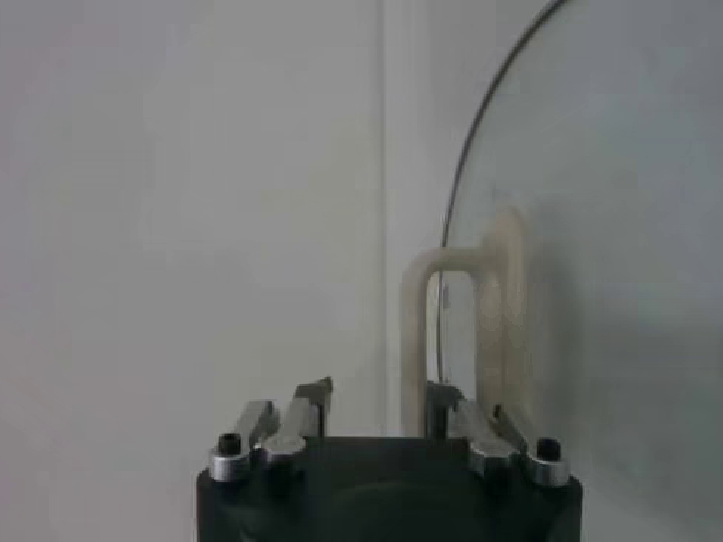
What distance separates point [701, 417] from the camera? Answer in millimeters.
Estimated at 152 millimeters.
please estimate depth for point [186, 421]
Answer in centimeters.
Estimated at 49.8 centimeters.
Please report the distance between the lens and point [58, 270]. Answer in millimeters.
About 477 millimeters from the camera.
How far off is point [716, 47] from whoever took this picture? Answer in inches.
I'd say 5.7 inches.
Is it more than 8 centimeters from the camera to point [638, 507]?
yes
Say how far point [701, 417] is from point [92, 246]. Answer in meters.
Approximately 0.508 meters.
